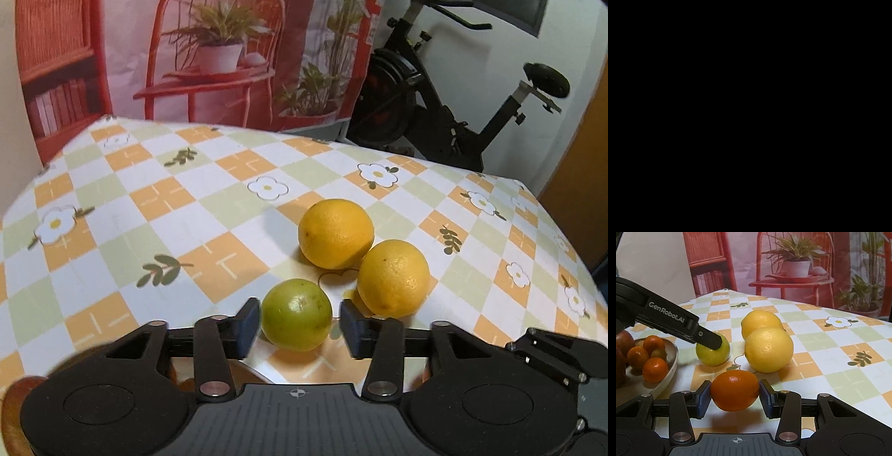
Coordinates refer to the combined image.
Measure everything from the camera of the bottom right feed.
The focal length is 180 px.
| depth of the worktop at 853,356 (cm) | 23.4 |
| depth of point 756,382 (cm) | 13.6 |
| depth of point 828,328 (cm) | 31.4 |
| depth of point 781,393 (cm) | 10.4 |
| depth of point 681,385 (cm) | 21.3 |
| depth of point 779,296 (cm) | 89.4 |
